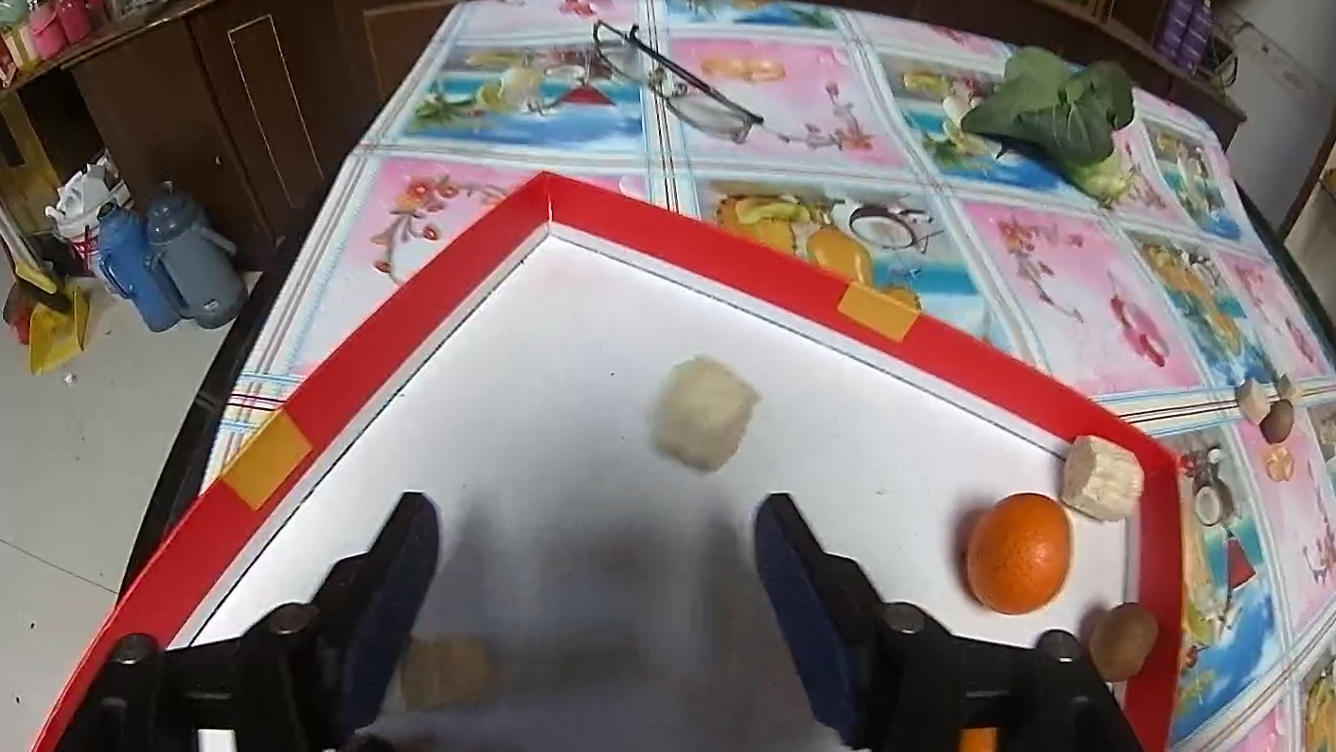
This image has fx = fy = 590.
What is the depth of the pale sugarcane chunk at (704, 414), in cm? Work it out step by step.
True span ≈ 2.5 cm
Endpoints: (660, 396), (744, 430)
Span in the image = sqrt((744 - 660)^2 + (430 - 396)^2) = 91 px
Distance from the camera = focal length * true span / span in the image = 590 * 2.5 / 91 = 16.2 cm
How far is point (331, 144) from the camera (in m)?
1.153
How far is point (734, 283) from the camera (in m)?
0.184
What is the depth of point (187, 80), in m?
0.850
